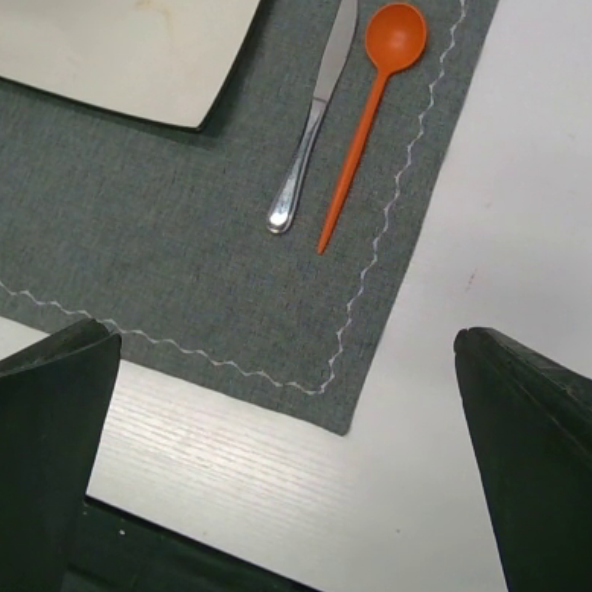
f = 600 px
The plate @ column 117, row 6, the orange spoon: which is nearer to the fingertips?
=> The orange spoon.
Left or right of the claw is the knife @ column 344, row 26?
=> Right.
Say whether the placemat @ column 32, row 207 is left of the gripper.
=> Yes.
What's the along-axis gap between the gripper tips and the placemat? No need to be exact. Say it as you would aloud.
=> Two hundred twenty-one millimetres.
